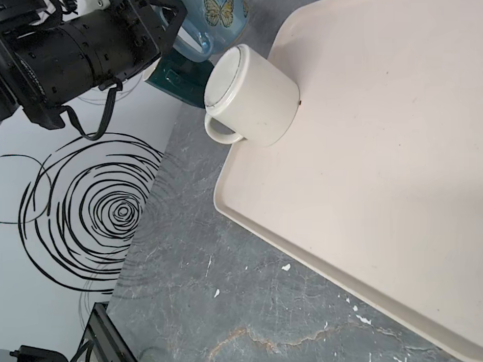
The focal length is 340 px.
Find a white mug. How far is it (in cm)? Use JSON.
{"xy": [250, 94], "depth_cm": 35.9}
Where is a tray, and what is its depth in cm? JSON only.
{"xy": [468, 71], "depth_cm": 24.8}
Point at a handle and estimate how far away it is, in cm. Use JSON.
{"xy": [223, 137], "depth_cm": 43.9}
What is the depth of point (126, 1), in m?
0.32
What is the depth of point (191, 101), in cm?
56.9
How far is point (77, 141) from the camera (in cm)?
68.2
